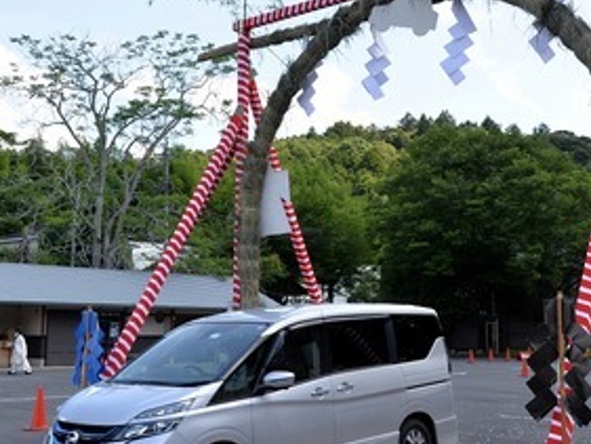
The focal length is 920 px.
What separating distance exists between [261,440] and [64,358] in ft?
94.6

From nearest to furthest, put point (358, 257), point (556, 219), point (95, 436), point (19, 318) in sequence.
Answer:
point (95, 436) < point (19, 318) < point (556, 219) < point (358, 257)

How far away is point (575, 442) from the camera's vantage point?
12.7m

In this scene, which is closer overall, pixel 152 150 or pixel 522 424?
pixel 522 424

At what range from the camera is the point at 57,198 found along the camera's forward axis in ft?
142

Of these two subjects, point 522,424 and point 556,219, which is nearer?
point 522,424

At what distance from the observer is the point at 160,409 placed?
748 cm

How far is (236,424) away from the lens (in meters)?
7.79

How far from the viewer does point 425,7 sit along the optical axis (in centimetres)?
1020

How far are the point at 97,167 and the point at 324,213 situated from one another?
18.2 meters

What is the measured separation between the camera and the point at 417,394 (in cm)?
955

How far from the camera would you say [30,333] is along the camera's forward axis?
1367 inches

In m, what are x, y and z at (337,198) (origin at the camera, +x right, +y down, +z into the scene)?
(2.66, -1.50, 58.47)

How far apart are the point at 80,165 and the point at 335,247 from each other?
60.4 ft

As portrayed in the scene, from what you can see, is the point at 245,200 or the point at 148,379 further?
the point at 245,200

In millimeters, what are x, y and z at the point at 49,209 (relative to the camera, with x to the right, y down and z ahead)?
(-11414, -614, 42978)

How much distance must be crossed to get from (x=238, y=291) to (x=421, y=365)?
350 cm

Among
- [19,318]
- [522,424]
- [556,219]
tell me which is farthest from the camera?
[556,219]

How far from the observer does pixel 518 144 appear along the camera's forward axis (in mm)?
45989

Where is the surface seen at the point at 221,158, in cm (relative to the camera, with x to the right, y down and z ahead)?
(-99, -86, 1245)

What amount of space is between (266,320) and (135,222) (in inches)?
1390

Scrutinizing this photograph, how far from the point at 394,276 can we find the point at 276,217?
35584 millimetres

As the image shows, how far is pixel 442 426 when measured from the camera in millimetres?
9890
